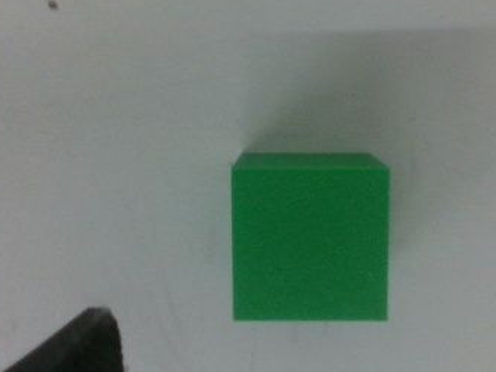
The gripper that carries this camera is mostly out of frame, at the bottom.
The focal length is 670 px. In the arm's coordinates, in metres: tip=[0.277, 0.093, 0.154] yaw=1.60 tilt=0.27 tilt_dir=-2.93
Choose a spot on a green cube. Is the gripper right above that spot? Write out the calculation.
Green cube: pixel (309, 238)
Where the gripper would land: (322, 259)
Offset right in the image ≈ -0.004 m
Offset up in the image ≈ 0.007 m
Image right, in the arm's axes = (cos(yaw), sin(yaw)) = (cos(1.60), sin(1.60)) = (-0.029, 1.000)
Image up, in the arm's axes = (-sin(yaw), cos(yaw)) = (-1.000, -0.029)
Move = offset right × image right + offset up × image up = -0.004 × (-0.029, 1.000) + 0.007 × (-1.000, -0.029) = (-0.007, -0.004) m
Target = tip + move = (0.277, 0.093) + (-0.007, -0.004) = (0.270, 0.089) m
Length of the move = √((-0.007)² + (-0.004)²) = 0.008 m
Lined up (within 0.02 m)? 0.008 < 0.02, so yes
